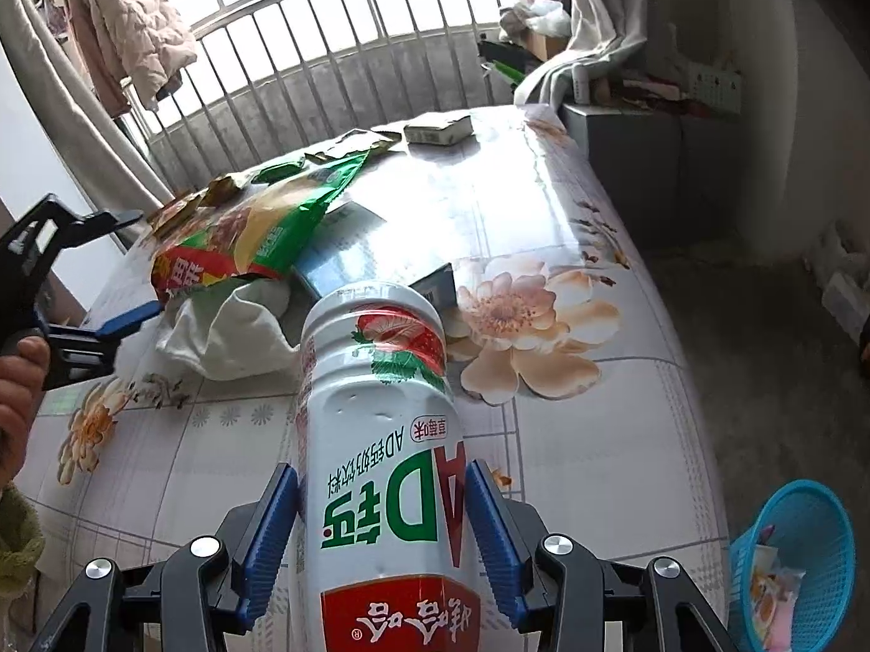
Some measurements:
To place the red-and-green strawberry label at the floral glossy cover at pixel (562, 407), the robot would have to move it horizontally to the right in the image.
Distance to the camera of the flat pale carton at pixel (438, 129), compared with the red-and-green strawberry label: farther.
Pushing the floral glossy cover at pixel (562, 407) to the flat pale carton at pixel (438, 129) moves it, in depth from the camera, farther
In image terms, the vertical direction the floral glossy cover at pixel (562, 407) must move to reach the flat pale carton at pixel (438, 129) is up.
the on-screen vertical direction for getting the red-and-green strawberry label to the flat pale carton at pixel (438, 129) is up
